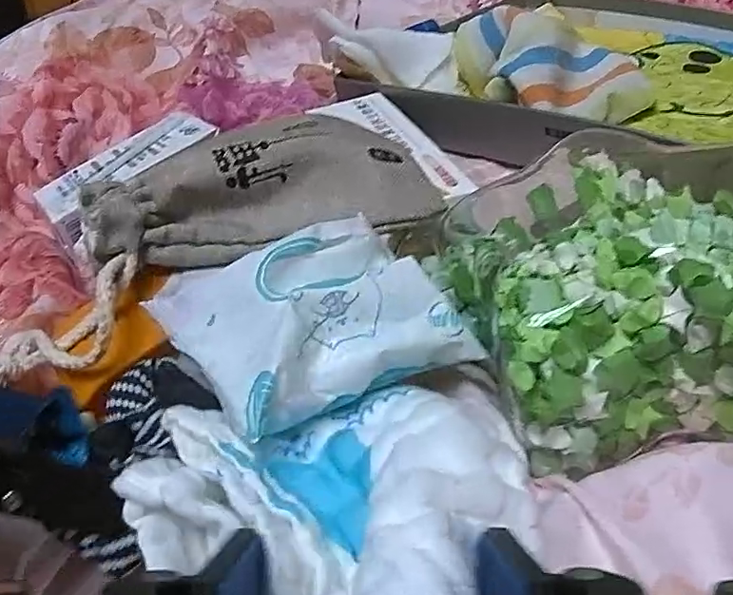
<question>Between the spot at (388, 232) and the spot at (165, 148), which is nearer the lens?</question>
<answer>the spot at (388, 232)</answer>
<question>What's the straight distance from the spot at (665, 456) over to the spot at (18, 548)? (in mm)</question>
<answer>207mm</answer>
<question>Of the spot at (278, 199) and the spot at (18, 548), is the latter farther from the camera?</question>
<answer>no</answer>
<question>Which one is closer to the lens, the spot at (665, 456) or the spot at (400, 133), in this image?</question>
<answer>the spot at (665, 456)</answer>
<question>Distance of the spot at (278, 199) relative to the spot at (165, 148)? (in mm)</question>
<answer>158mm</answer>
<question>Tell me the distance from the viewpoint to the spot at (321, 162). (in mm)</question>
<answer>276mm</answer>
